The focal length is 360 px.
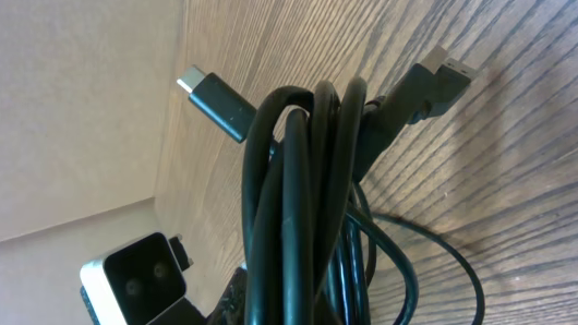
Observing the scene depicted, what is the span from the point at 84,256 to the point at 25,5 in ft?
2.22

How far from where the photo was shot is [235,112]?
109 mm

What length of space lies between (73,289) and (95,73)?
1.950 ft

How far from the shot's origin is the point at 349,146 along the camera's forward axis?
0.276 feet

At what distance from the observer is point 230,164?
454 mm

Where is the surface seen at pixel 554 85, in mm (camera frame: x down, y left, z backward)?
(-33, -115, -151)

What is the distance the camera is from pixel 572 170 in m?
0.15

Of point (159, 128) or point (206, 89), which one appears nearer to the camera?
point (206, 89)

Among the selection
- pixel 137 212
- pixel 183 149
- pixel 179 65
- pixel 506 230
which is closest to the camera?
pixel 506 230

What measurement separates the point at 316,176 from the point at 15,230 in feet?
2.97

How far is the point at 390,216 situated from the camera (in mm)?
250

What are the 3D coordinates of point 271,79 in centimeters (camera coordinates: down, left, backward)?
(-7.7, 1.7, -32.5)

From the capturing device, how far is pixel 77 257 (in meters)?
0.86

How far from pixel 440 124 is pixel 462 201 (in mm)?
46

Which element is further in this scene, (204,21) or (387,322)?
(204,21)

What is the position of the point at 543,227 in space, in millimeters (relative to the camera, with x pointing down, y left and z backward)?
(31, -123, -171)

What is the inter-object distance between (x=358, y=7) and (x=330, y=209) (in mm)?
187

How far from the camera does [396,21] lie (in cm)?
20.4

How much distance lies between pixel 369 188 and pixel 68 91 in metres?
0.44

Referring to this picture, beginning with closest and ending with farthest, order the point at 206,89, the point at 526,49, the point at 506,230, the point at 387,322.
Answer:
the point at 206,89
the point at 526,49
the point at 506,230
the point at 387,322

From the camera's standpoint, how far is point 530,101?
16.0 cm

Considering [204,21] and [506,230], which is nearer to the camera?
[506,230]

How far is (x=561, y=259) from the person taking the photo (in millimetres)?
168
